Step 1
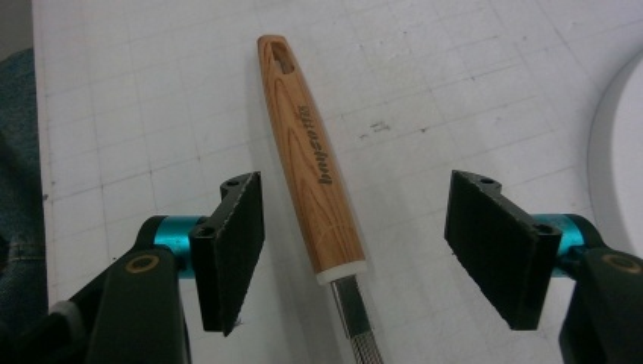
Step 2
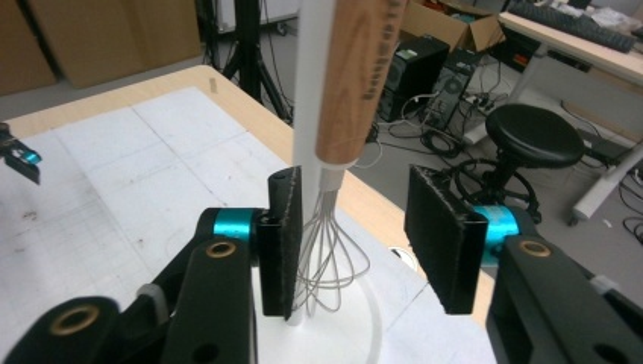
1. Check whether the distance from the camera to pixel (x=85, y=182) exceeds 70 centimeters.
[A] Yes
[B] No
[B]
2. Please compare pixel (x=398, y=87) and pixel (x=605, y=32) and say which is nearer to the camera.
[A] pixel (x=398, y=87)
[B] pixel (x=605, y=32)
[B]
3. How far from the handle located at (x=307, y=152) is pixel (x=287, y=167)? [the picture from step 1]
1.0 centimeters.
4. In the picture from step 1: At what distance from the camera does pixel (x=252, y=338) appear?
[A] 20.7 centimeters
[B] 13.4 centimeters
[B]
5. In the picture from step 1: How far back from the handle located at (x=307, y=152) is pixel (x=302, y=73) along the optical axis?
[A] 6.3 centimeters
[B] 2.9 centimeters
[B]
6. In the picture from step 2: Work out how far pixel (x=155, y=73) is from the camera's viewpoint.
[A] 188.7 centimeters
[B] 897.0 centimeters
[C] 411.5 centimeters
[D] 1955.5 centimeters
[A]
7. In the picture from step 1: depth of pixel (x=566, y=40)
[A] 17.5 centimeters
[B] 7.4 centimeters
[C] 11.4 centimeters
[A]
